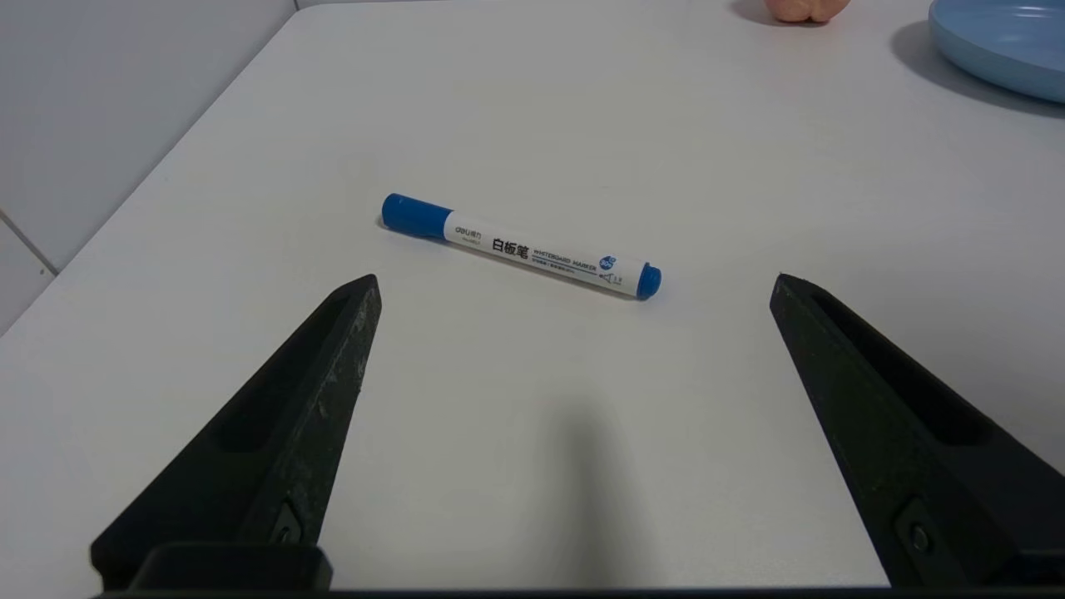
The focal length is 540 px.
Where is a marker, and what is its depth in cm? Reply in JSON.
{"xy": [626, 275], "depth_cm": 23.4}
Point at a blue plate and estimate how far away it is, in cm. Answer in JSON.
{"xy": [1000, 36], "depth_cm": 42.0}
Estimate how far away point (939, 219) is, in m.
0.276
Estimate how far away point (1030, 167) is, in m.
0.305
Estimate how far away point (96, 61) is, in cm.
29.5
